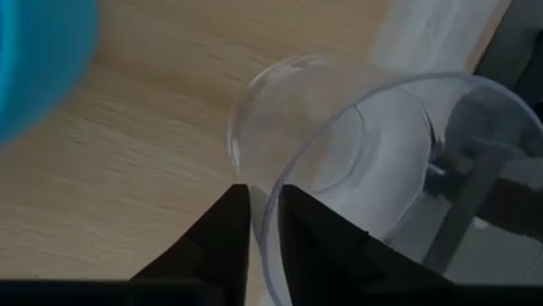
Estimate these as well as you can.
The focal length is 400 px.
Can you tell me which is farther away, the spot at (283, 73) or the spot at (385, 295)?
The spot at (283, 73)
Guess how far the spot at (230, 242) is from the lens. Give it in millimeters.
72 mm
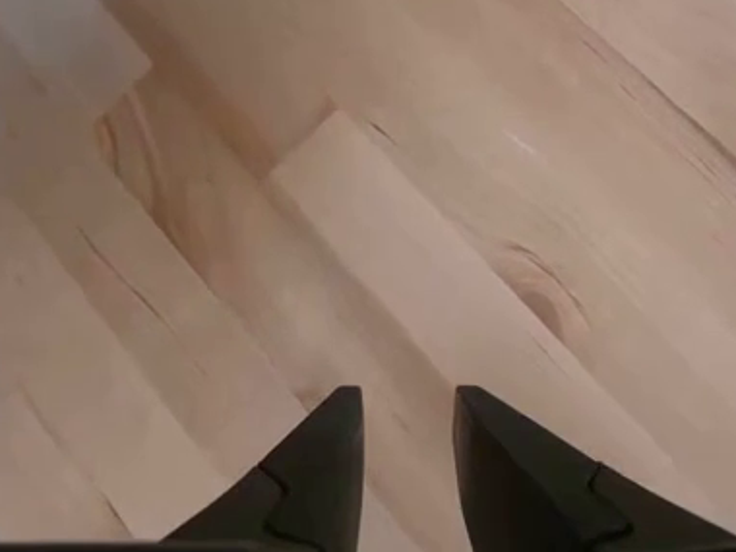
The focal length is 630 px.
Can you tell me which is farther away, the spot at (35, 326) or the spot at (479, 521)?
The spot at (35, 326)
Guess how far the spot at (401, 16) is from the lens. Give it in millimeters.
268 mm
